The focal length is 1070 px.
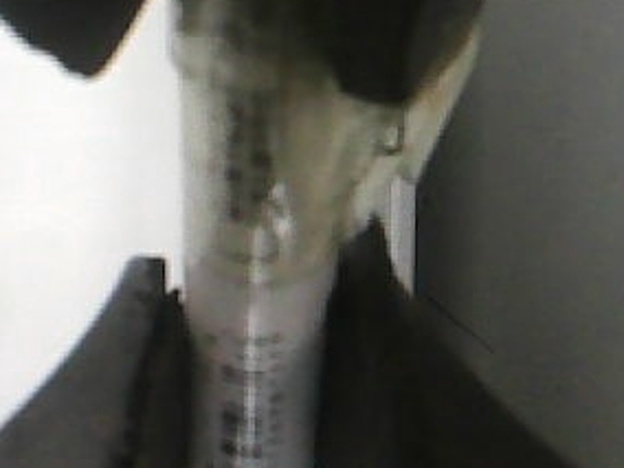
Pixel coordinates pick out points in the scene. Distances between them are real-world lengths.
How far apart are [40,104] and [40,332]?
0.06m

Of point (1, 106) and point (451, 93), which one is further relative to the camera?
point (1, 106)

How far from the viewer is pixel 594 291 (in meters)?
0.98

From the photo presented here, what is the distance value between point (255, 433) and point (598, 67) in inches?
35.20

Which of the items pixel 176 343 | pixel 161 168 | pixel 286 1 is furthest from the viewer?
pixel 161 168

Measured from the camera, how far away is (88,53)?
0.333ft

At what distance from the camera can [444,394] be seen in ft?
0.32

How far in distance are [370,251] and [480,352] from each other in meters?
0.93

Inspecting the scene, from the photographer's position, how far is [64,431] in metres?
0.09

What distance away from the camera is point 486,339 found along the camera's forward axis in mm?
1029

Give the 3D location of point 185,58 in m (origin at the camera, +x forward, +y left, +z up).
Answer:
(0.094, 0.011, 0.016)

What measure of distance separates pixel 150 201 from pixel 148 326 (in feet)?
0.70

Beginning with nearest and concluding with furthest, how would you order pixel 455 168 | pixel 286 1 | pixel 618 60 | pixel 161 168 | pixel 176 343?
pixel 286 1
pixel 176 343
pixel 161 168
pixel 618 60
pixel 455 168

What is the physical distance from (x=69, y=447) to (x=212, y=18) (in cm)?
3.6

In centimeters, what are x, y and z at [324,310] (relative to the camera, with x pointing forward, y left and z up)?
(11.5, -0.1, -0.8)

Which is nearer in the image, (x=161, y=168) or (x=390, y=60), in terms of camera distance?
(x=390, y=60)

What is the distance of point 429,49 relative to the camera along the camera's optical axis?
0.326 feet

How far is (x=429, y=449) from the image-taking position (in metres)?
0.09

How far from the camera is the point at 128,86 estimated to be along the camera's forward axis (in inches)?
12.11

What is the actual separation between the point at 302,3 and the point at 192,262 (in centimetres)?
3.3

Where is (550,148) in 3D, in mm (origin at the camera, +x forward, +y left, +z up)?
(983, -215, 78)

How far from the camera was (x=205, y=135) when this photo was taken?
0.322ft

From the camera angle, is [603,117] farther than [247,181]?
Yes
